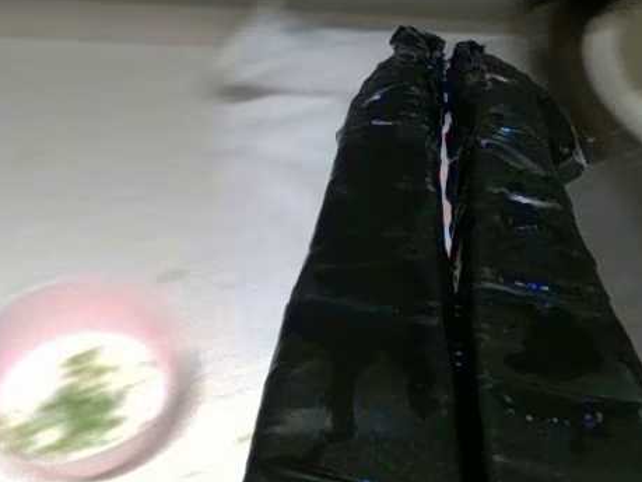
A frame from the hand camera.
From the lens, the bowl at x=74, y=379 is about 556 millimetres away.
From the bowl at x=74, y=379 to the point at x=610, y=125 it is 341 millimetres.
Measured point to point, the point at x=265, y=146 and the point at x=171, y=464 are 262 millimetres apart.
The depth of the point at x=634, y=80 is 585 millimetres.
The range from the camera to the point at x=265, y=146 is 698 millimetres.
The distance separating the point at x=610, y=129 and the point at x=204, y=440 is roughly 287 millimetres.
The photo places the point at x=171, y=464 at a depth of 529 millimetres.
The point at x=90, y=376 is at a depth of 559 millimetres.
